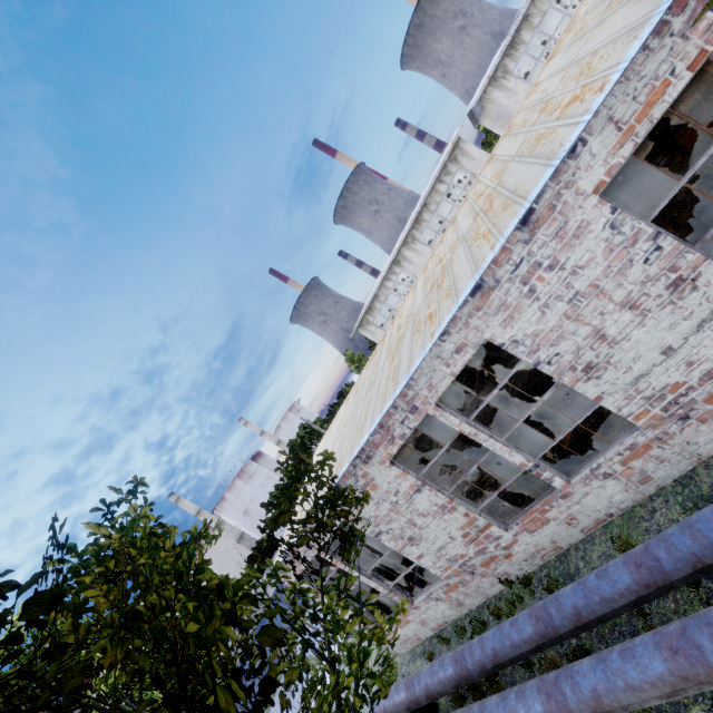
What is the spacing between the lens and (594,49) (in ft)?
18.3

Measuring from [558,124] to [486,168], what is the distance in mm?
4378

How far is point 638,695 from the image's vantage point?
4246 millimetres

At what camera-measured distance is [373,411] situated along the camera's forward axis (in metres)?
8.44

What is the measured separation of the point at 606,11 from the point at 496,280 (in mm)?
4882

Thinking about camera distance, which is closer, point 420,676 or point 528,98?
point 420,676

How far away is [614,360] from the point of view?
19.2 ft

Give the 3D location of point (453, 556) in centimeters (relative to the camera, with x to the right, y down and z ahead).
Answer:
(245, 503, 896)

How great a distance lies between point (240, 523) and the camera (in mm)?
75250

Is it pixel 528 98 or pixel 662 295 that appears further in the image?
pixel 528 98

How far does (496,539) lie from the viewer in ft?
27.3

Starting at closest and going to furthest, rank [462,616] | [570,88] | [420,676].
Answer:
1. [570,88]
2. [420,676]
3. [462,616]

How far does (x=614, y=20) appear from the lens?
5.34m

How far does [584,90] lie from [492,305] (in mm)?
3239

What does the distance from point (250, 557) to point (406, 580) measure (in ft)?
114

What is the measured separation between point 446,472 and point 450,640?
7.11 metres

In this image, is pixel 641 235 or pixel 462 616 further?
pixel 462 616

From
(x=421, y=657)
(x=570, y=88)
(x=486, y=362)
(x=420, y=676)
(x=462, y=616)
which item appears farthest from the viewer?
(x=486, y=362)

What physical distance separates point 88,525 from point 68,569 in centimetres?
55

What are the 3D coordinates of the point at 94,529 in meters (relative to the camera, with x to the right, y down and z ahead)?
(-3.40, 2.25, 4.62)

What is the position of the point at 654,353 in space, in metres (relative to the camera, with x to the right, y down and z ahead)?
(4.71, -0.04, 5.63)

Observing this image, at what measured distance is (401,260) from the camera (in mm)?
28203

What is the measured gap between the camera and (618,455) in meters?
6.55
